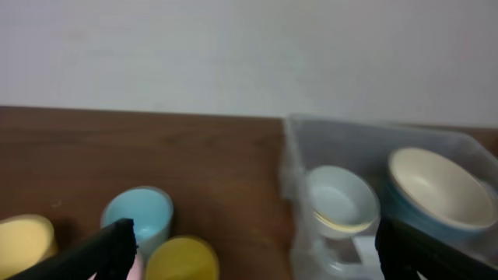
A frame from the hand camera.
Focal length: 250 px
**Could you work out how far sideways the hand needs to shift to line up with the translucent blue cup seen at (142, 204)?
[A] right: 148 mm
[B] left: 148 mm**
[B]

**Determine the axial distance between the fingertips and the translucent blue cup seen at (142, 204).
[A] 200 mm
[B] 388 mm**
[A]

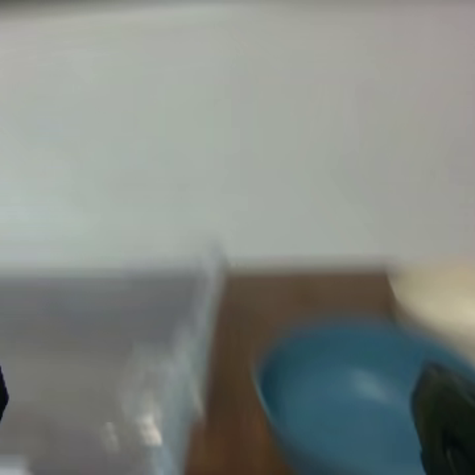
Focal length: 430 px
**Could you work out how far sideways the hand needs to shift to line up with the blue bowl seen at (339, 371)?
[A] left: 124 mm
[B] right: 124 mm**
[B]

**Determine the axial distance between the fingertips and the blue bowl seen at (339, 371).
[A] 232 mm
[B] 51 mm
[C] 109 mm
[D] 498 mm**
[A]

